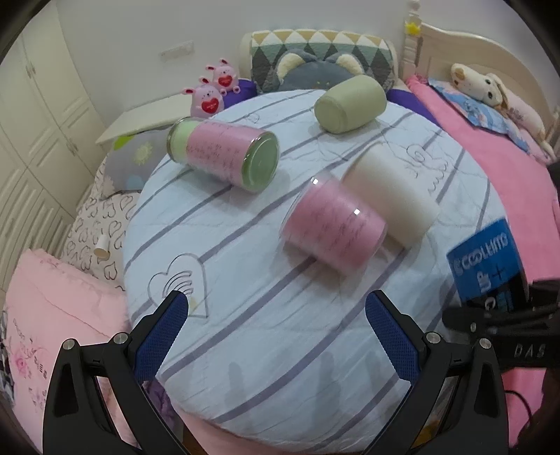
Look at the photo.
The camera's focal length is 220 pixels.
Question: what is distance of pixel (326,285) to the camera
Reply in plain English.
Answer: It's roughly 17.5 centimeters from the lens.

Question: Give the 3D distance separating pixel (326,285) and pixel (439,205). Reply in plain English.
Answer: It's about 17.6 centimeters.

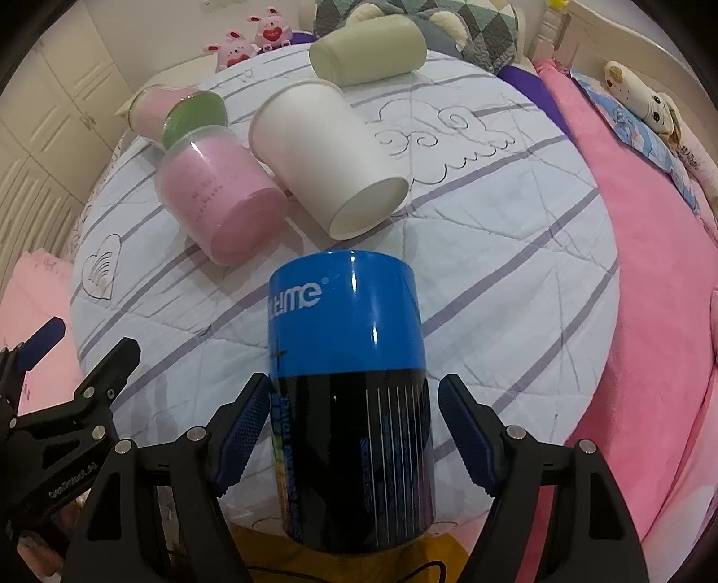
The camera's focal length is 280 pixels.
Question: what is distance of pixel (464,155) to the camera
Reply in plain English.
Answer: It's roughly 18.2 centimeters from the lens.

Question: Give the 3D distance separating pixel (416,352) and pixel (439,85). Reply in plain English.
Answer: It's about 29.1 centimeters.

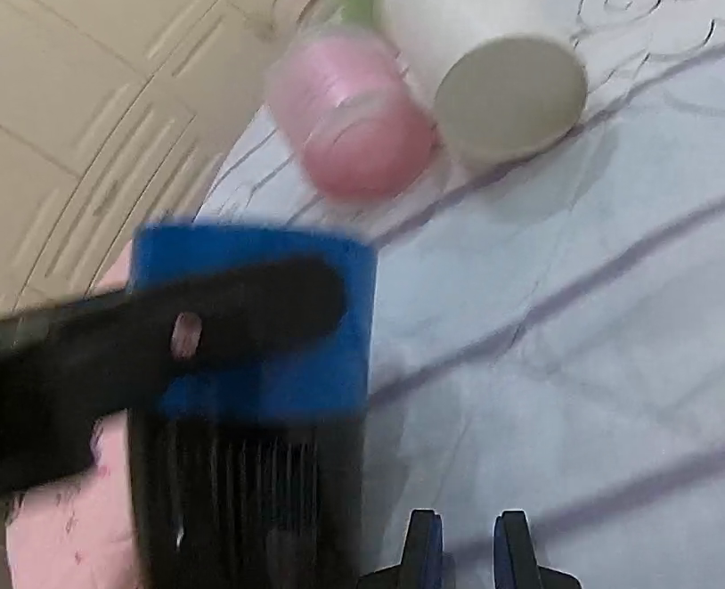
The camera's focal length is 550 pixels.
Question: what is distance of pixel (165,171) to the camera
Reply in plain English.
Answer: It's roughly 178.3 centimeters from the lens.

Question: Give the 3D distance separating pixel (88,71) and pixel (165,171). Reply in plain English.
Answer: It's about 46.5 centimeters.

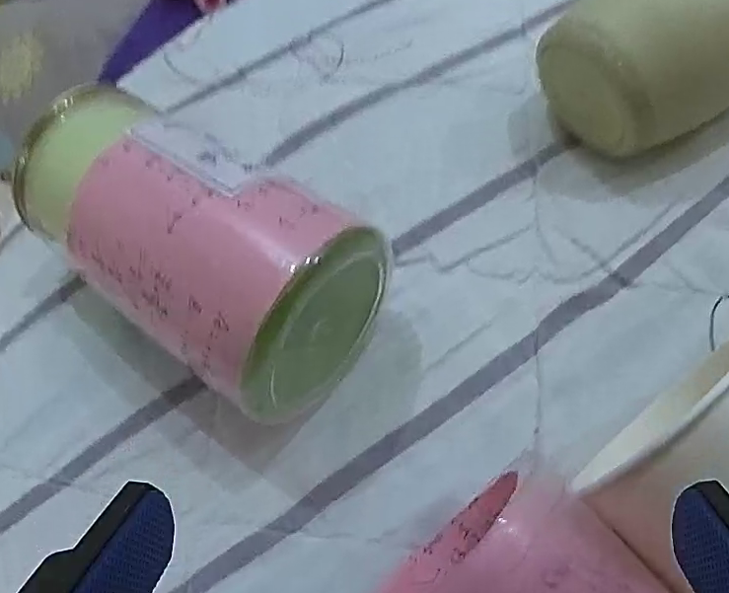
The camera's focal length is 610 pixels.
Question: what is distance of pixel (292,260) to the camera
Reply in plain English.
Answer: It's roughly 15.4 centimeters from the lens.

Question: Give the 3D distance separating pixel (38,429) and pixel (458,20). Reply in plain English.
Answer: It's about 26.9 centimeters.

